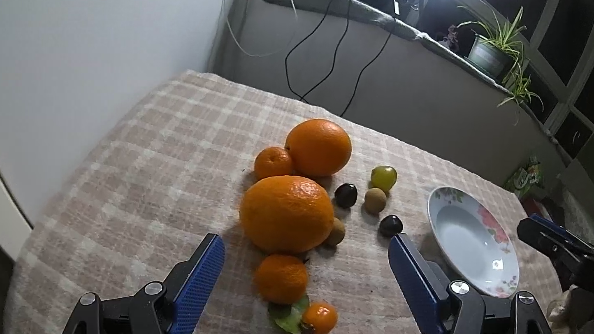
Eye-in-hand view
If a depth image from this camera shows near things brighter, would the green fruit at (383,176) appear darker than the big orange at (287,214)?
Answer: yes
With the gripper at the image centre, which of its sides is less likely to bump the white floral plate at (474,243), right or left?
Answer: left
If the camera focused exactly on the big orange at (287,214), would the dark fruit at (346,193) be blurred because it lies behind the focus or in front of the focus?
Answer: behind the focus
